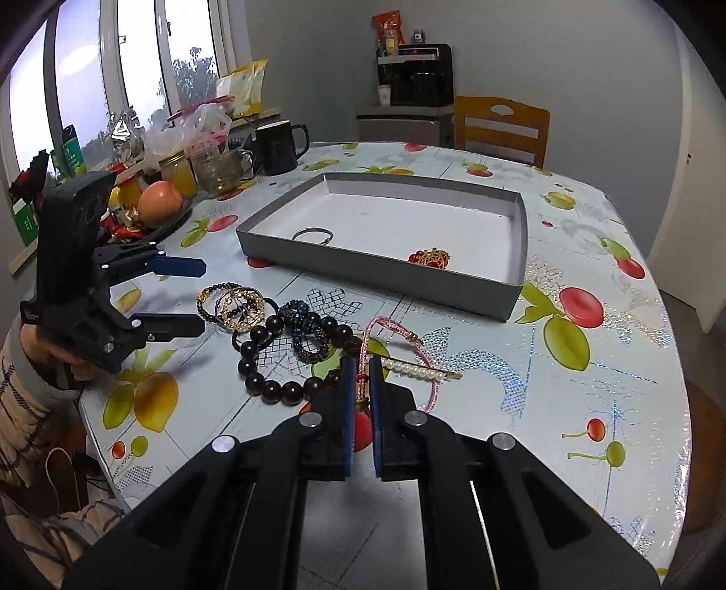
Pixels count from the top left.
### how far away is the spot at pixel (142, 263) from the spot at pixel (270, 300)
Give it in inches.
5.1 inches.

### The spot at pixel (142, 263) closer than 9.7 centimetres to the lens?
No.

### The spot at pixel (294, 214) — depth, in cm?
37.1 centimetres.

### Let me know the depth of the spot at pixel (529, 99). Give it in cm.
87.7 centimetres.

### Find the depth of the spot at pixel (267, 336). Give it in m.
0.207 metres.

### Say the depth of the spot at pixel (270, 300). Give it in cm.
24.5 centimetres.

